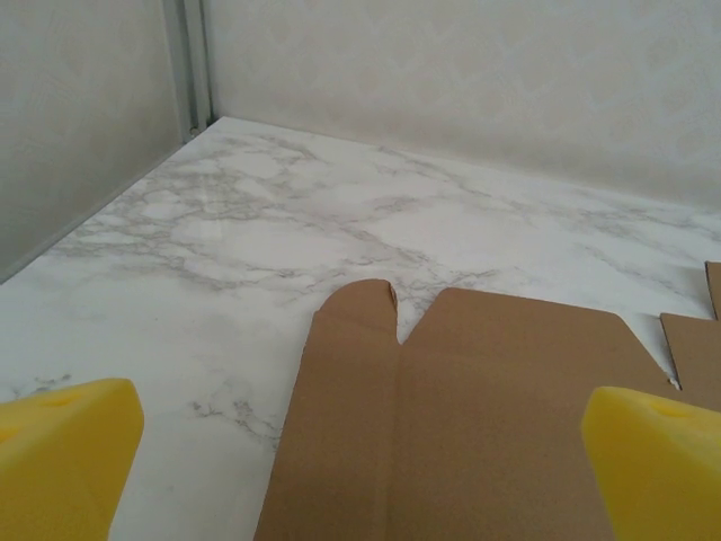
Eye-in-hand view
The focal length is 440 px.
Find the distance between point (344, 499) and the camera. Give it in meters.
0.179 m
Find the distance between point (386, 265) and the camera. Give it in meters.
0.306 m
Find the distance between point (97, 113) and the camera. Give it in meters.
0.366 m
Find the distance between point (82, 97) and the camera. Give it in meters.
0.349 m
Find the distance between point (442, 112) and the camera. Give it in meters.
0.457 m
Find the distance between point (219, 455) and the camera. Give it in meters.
0.191 m
